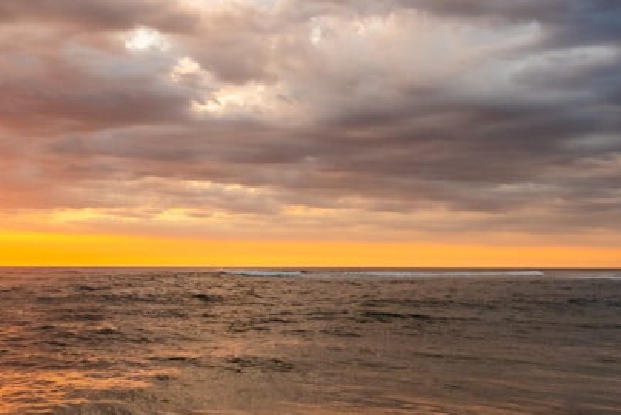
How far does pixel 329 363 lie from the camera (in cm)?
2477

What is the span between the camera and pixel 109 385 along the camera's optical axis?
19.6 metres

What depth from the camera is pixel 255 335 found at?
1364 inches

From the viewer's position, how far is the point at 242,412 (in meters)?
16.1

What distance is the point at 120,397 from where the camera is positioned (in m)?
17.7

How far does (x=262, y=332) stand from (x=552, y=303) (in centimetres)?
3374

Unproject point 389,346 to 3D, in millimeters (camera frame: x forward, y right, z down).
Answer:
(30034, 3090, 5600)

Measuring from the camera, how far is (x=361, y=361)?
25.1 meters

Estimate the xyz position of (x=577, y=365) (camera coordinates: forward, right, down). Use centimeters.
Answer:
(2407, 834, 502)

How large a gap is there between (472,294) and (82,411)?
2662 inches

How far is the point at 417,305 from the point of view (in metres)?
60.2

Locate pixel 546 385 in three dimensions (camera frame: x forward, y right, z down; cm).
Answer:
(1975, 607, 465)

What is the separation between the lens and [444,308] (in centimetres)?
5598

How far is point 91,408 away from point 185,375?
5.68 meters

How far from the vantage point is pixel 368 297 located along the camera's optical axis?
7472 cm

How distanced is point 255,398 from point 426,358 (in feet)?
31.4

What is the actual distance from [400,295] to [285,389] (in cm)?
5884
